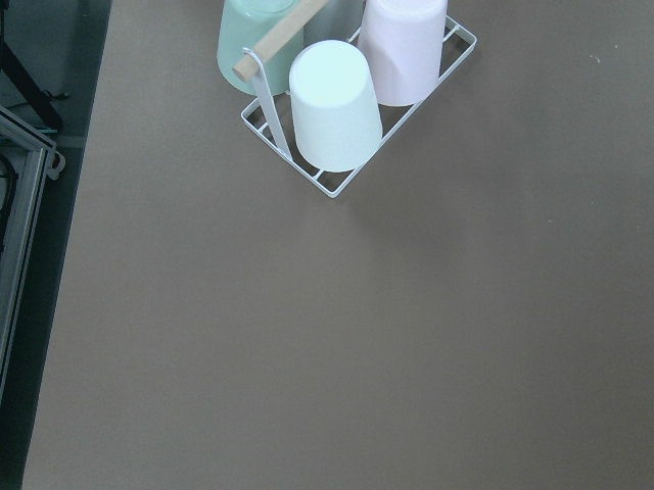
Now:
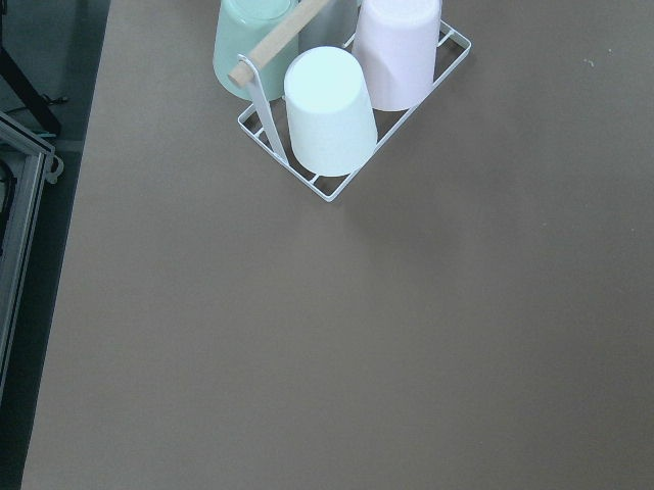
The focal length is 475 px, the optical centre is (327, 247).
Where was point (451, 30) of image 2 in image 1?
[456, 25]
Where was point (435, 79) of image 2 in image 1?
[441, 74]
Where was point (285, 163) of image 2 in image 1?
[289, 159]
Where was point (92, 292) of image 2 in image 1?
[94, 287]
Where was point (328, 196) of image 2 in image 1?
[332, 192]
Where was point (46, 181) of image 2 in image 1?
[48, 177]
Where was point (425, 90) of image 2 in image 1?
[431, 85]
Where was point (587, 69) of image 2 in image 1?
[593, 66]
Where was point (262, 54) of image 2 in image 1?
[267, 48]
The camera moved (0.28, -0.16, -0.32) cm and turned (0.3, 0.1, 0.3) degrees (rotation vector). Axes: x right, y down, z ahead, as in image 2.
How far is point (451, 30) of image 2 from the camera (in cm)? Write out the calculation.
In image 1: (456, 25)
Lens distortion: small
Without the rotation = (456, 25) rotated by (-0.3, -0.1, -0.3) degrees = (454, 27)
Disparity in x = 454 - 451 = 3 px, too small to triangulate
Depth by eye ≈ 50.5 cm
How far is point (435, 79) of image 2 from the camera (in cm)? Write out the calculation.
In image 1: (441, 74)
Lens distortion: small
Without the rotation = (441, 74) rotated by (-0.3, -0.1, -0.3) degrees = (439, 76)
Disparity in x = 439 - 435 = 4 px, too small to triangulate
Depth by eye ≈ 50.6 cm
